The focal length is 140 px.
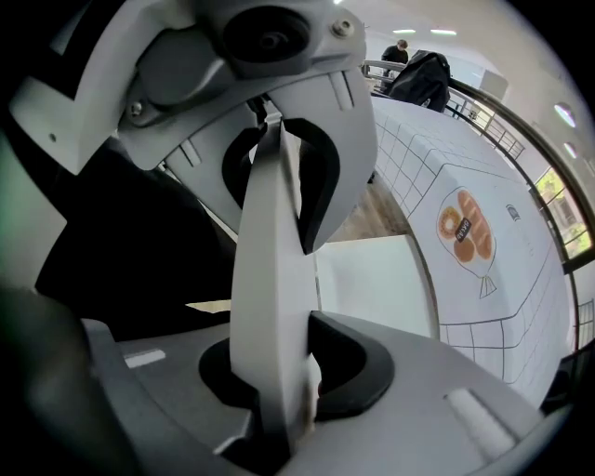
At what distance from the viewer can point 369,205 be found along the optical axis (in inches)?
41.49

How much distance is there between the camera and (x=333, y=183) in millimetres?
71

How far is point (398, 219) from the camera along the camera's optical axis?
0.973m

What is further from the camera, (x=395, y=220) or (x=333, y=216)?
(x=395, y=220)

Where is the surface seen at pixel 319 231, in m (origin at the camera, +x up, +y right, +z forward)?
(0.007, 0.015, 0.097)

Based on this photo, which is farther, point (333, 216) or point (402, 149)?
point (402, 149)

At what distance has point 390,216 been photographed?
99.3cm

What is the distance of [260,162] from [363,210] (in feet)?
3.661

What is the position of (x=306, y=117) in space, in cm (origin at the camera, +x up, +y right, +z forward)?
(5.0, 0.3, 4.6)

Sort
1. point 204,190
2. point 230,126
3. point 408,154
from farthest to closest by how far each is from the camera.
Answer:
point 408,154, point 204,190, point 230,126

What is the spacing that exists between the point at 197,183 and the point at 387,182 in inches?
21.08

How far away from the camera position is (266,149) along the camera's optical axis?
97mm

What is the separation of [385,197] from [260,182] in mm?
1297

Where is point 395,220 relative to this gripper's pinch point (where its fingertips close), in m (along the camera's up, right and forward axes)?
(0.215, 0.773, 0.866)

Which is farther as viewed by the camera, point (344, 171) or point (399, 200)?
point (399, 200)

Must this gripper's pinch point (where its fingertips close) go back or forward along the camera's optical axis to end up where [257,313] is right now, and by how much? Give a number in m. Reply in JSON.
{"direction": "back", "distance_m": 0.058}

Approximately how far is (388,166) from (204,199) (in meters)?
0.520

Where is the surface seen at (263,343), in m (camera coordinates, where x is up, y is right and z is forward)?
(-0.037, -0.012, 0.043)

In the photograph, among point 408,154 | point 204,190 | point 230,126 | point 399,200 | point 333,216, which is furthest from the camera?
point 399,200

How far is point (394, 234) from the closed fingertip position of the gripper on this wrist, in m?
1.102

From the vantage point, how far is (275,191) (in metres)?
0.077

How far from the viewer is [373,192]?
110.1 centimetres

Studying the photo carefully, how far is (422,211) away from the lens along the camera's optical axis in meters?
0.288

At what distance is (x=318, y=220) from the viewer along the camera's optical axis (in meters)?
0.089

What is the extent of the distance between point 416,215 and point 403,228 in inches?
31.25

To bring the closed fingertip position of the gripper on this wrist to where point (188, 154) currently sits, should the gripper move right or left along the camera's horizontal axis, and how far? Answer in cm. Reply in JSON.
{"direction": "left", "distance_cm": 4.4}

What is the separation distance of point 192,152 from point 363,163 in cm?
8.2
